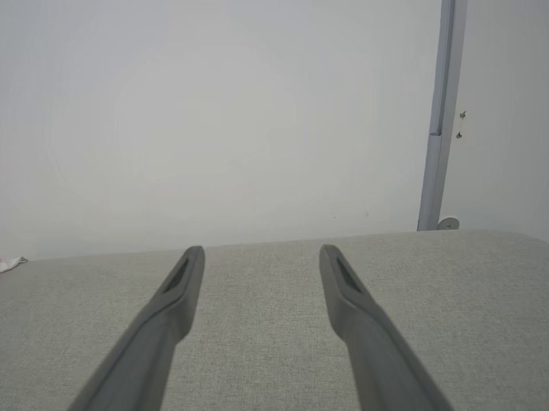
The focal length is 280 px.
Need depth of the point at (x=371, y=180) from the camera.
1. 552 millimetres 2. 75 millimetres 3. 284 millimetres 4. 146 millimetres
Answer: 1
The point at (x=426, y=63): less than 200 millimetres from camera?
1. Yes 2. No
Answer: 2
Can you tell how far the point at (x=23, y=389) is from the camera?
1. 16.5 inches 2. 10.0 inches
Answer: 2
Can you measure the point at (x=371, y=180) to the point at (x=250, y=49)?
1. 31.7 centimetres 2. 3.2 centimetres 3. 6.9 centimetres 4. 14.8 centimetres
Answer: 1
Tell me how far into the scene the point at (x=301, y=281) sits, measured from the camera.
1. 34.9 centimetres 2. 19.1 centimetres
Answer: 1
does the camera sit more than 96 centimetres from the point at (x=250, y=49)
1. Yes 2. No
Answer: 2
